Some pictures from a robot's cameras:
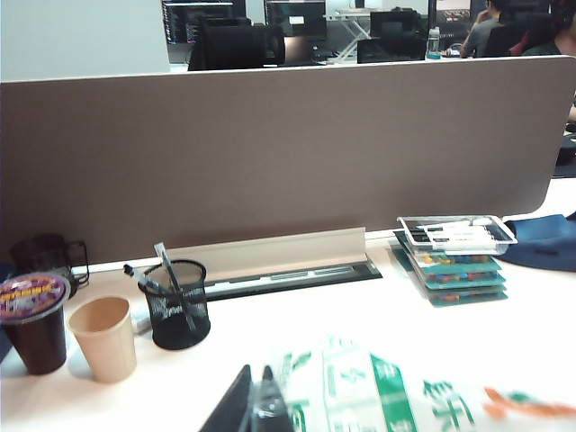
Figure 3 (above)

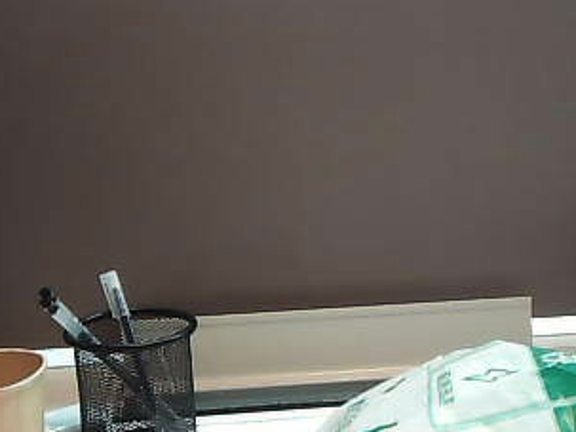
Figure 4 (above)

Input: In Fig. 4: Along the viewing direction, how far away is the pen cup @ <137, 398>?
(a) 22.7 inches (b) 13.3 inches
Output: a
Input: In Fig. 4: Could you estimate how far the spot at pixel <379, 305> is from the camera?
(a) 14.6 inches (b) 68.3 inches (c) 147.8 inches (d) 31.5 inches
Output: d
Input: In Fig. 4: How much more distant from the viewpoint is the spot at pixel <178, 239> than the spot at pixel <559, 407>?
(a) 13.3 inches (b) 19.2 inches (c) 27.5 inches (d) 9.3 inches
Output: b
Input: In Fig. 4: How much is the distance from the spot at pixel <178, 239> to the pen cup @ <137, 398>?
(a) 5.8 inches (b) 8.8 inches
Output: b
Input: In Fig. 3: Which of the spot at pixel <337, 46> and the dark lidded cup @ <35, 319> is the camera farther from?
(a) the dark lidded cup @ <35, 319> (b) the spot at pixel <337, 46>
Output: b
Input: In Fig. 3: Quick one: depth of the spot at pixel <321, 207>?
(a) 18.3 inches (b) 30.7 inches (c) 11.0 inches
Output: b
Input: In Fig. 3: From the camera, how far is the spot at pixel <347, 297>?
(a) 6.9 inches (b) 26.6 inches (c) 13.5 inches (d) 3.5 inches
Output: b
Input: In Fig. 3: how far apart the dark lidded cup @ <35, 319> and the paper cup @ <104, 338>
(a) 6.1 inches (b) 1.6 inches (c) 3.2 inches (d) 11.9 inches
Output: c
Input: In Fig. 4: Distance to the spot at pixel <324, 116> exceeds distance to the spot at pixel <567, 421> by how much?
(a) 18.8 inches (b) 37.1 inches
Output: a
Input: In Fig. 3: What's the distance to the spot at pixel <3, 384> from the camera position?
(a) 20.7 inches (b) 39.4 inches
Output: a
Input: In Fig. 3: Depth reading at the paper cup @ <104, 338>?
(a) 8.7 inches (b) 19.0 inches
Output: b
